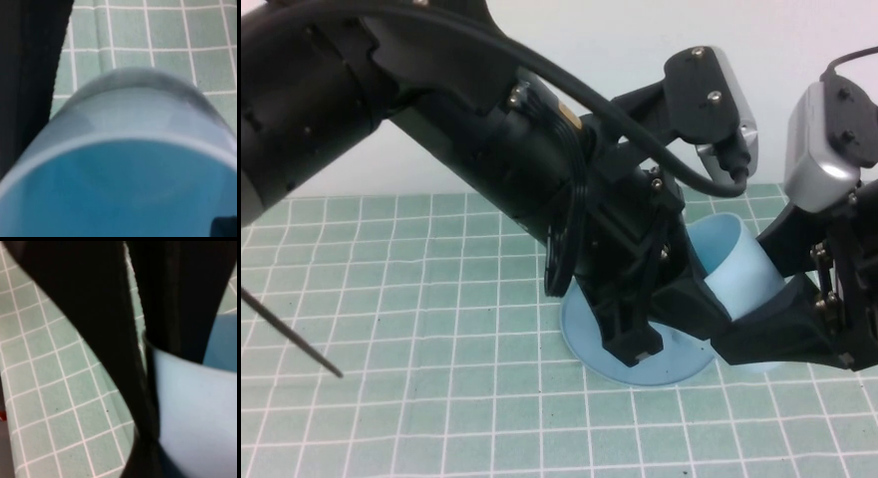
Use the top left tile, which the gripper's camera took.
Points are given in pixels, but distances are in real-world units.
The vector from the spot at [179, 61] to the spot at [234, 29] has a length of 73mm.
The spot at [147, 16] and the spot at [99, 34] sit about 55mm from each other.
The scene depth at the spot at [147, 16] is 485mm.
From the viewpoint of this photo, the spot at [68, 62] is 447mm away.
The camera sees the spot at [20, 125] at a depth of 103mm.
Along the camera's viewing axis, the spot at [179, 61] is 474mm out.
The depth of the spot at [234, 29] is 502mm.
